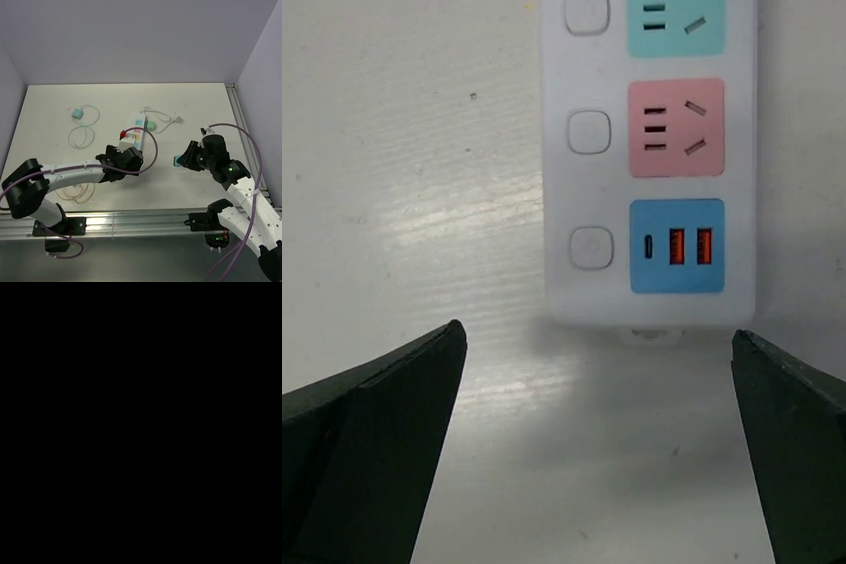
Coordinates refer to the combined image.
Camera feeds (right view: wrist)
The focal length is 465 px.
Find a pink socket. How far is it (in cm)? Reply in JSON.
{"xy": [677, 128], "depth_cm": 16.6}
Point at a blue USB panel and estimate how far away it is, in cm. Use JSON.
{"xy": [677, 245], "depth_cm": 17.0}
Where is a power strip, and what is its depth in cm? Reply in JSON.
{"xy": [647, 152], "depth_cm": 16.7}
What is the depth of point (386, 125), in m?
0.203
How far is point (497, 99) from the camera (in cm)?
19.9
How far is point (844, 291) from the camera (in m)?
0.197
